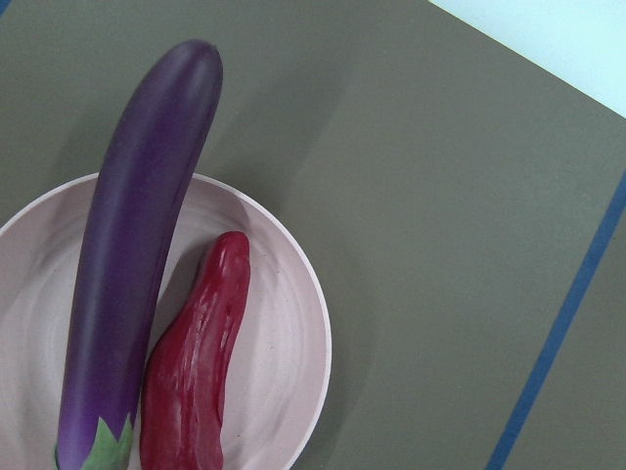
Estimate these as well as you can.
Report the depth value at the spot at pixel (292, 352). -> around 0.267 m
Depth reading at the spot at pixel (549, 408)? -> around 0.288 m
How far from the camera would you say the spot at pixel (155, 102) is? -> around 0.207 m
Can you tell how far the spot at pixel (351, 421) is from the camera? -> around 0.277 m
